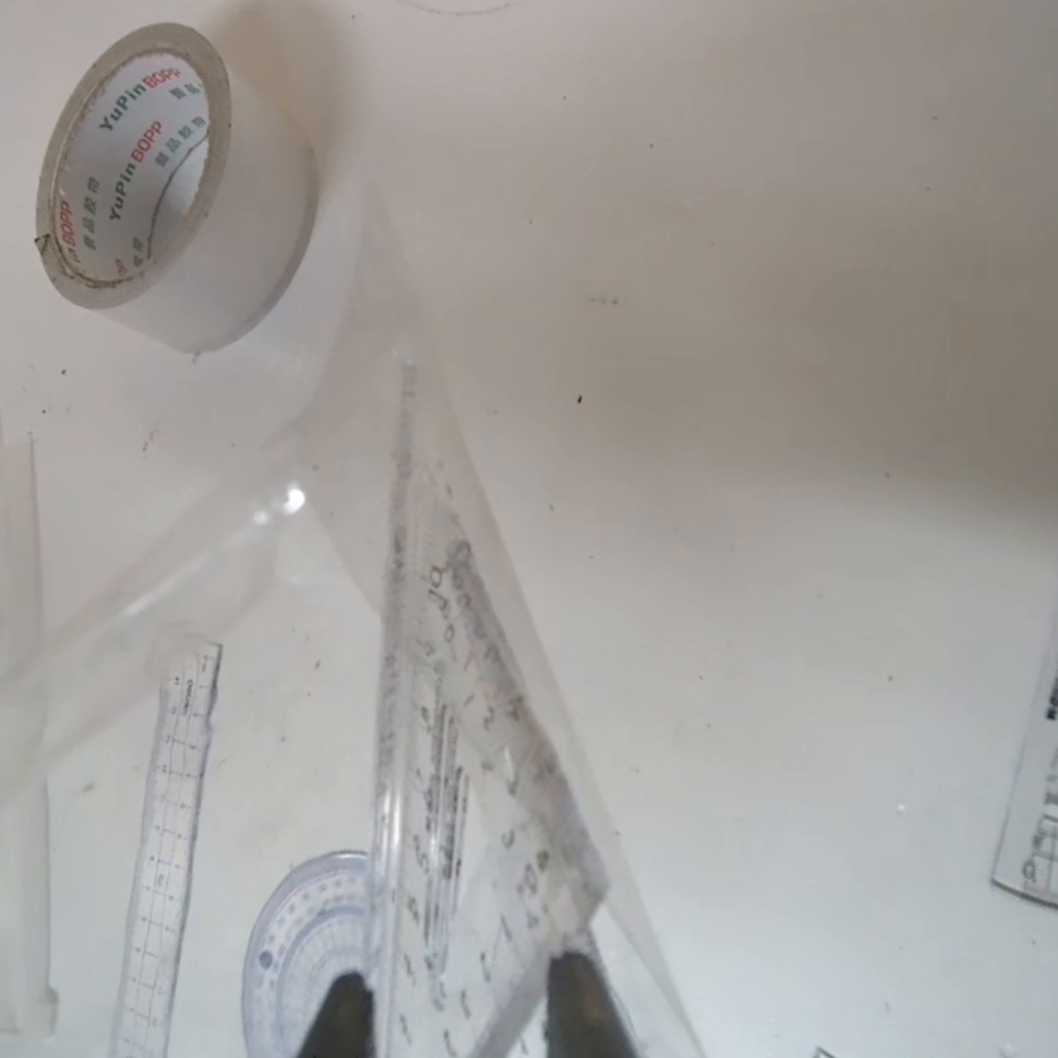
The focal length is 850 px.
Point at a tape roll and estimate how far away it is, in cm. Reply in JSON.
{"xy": [206, 192], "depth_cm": 27.6}
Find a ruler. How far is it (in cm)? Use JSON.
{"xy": [181, 740], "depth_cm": 31.1}
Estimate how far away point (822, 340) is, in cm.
22.5
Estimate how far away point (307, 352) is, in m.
0.307
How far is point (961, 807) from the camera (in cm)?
19.7
